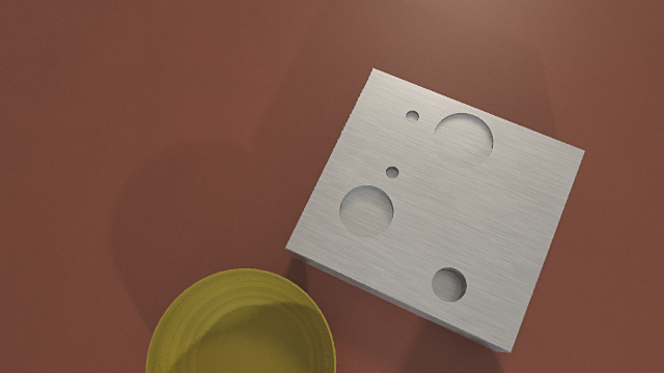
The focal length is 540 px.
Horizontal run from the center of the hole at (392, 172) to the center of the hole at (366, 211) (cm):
3.2
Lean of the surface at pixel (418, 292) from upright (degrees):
90
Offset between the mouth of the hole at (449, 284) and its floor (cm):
1.7
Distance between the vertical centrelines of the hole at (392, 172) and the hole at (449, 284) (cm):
8.3
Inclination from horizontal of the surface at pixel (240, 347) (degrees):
0
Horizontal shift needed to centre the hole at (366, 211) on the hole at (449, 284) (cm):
7.1
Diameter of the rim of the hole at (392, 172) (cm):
0.9
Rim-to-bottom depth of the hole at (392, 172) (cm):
0.6
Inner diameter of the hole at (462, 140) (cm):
4.1
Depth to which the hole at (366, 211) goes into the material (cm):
1.0
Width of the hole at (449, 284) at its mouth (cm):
2.2
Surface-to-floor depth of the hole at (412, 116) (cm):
0.4
